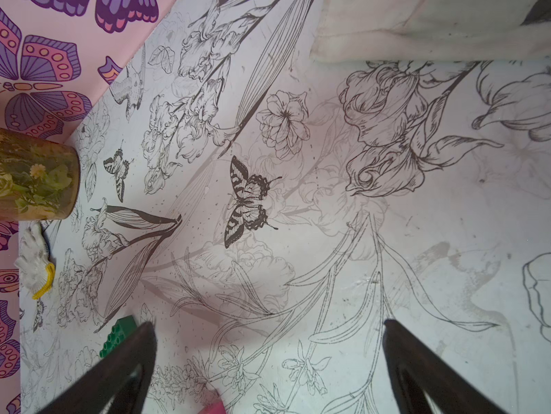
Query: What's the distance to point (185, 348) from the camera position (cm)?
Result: 27.1 centimetres.
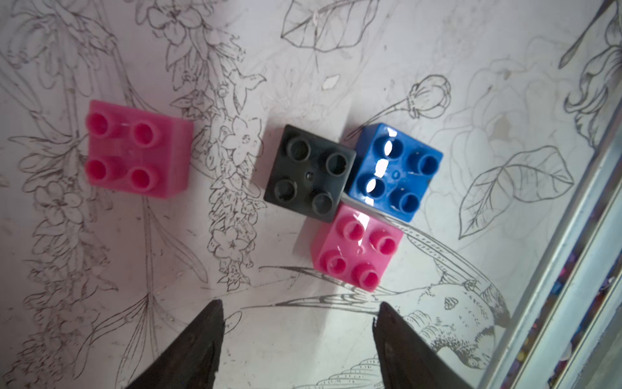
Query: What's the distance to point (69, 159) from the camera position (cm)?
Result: 10.5 centimetres.
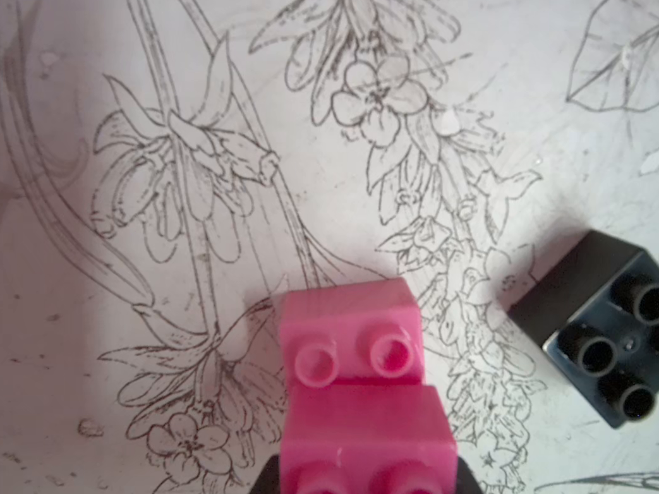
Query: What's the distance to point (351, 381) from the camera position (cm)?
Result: 9.3 centimetres.
